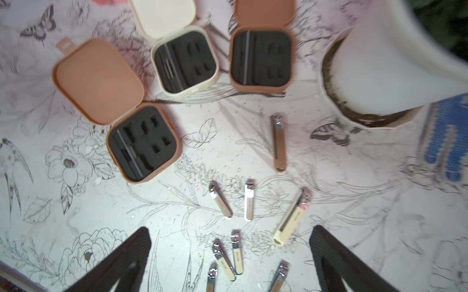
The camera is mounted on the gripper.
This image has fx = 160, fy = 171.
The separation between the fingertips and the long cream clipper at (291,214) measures 7.0 inches.
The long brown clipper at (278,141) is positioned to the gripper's right.
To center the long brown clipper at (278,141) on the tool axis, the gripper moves 3.0 inches right and 1.2 inches down.
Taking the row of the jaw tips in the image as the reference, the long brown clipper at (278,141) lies above it.
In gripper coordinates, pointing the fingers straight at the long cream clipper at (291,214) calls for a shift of 3.5 inches right and 4.3 inches down.
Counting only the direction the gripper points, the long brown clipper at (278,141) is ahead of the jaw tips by 7.0 inches.
